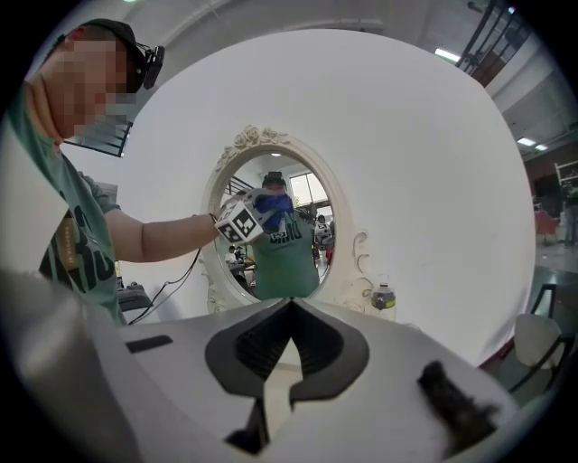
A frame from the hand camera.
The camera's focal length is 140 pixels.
Prompt: Estimate the distance that separates the spot at (371, 231) and the cloth at (270, 207). In mm, please. Digits only.
Response: 294

Prompt: What's the distance from my viewpoint to the cloth at (270, 207)? In mm, please. Digits only.
Response: 394

Prompt: Is the spot at (171, 250) more than 100 millimeters from where the picture was taken? Yes or no?
Response: yes

